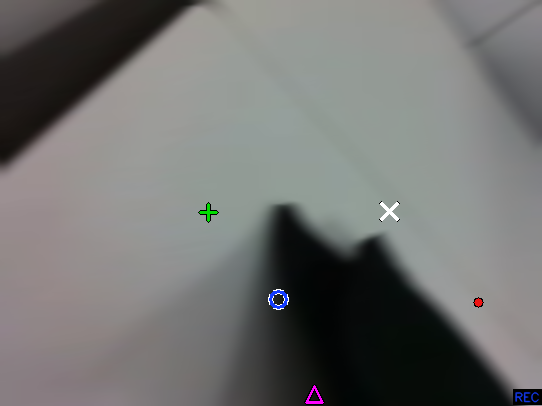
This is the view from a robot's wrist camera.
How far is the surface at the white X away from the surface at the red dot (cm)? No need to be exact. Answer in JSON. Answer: {"result_cm": 13}
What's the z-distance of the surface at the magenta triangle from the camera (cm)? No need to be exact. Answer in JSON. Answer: {"result_cm": 28}
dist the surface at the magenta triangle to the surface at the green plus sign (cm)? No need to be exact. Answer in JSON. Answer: {"result_cm": 11}
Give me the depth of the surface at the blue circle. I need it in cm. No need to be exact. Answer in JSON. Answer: {"result_cm": 29}
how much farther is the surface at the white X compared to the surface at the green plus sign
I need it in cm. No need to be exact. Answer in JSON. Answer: {"result_cm": 15}
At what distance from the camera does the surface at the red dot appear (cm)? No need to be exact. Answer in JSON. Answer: {"result_cm": 47}
